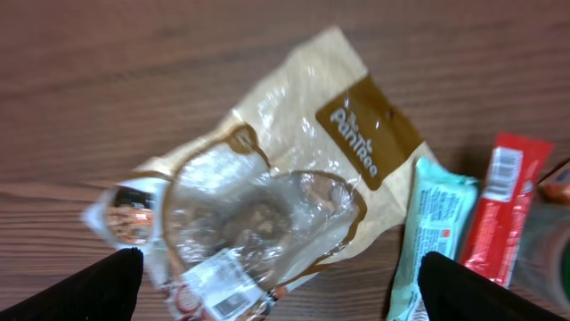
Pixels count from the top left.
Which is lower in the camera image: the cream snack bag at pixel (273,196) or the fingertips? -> The fingertips
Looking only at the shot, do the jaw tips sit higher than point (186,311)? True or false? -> True
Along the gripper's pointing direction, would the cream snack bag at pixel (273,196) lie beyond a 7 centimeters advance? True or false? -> True
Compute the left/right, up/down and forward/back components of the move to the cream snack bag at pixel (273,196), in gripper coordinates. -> 0.7 centimeters left, 3.8 centimeters down, 10.3 centimeters forward
